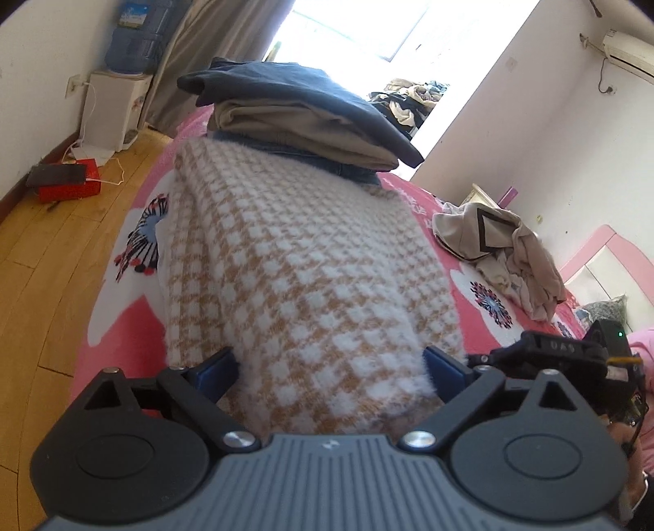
Can you measure the spot at (498, 305) to the bed at (123, 327), in inches? Round it. Just the number. 25
What distance is the bed at (123, 327) from the camera at, in inches? Round it. Just the number. 7
Please verify whether the lens is less than 55 inches from the spot at (498, 305). Return a boolean. True
How far from the spot at (273, 173) is the spot at (192, 253), in inches? Round it. Just the number. 4
Determine the distance from the spot at (352, 21) to the spot at (282, 383). In inches, please. Round it. Just the number. 139
Tell me the distance from the viewpoint to the spot at (469, 186). In inches, please. Round it. Just the number. 79
What's the range from the camera to the spot at (282, 383), in inches? Round it. Just the number. 4
